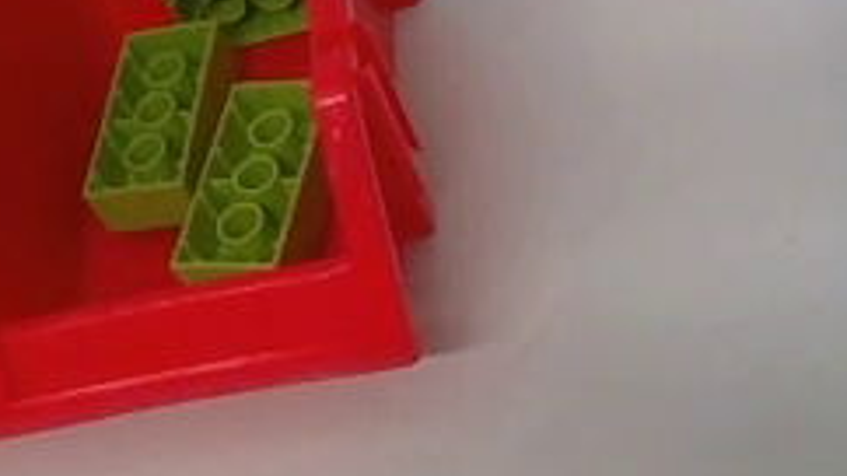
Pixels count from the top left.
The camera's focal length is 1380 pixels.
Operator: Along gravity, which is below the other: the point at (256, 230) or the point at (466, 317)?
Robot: the point at (466, 317)
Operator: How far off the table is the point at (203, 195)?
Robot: 25 millimeters
